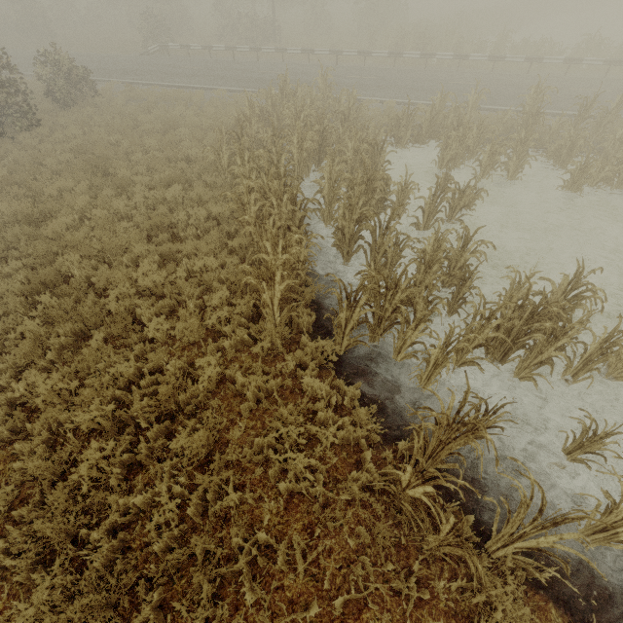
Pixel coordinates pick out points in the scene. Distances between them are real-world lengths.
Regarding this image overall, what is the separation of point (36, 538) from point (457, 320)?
7.66 meters

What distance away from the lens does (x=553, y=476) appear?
15.0 feet

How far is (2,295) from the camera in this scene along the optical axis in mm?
6410

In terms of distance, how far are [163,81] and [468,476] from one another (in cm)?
2479

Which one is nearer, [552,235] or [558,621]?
[558,621]

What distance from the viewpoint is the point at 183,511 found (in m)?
4.20

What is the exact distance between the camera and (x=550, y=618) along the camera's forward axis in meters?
3.44

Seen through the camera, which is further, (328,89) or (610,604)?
(328,89)

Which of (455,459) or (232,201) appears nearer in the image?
(455,459)

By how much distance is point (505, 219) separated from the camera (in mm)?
9867

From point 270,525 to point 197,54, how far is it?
110 feet

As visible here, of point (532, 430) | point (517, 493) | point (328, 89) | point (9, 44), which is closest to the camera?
point (517, 493)

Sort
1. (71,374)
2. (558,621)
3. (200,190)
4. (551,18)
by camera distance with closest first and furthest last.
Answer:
1. (558,621)
2. (71,374)
3. (200,190)
4. (551,18)

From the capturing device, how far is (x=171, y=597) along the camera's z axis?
3627mm

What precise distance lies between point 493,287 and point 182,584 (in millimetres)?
7994

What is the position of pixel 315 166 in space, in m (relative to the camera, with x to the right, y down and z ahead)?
(0.16, -5.28, 11.38)

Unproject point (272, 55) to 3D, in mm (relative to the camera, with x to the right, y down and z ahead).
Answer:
(-3055, -19803, 24141)

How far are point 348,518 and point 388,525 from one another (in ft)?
1.74

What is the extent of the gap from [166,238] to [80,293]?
2.49 m

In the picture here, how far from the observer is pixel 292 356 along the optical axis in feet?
18.3

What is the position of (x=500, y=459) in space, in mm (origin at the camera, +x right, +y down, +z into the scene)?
(2849, 2234, 4688)
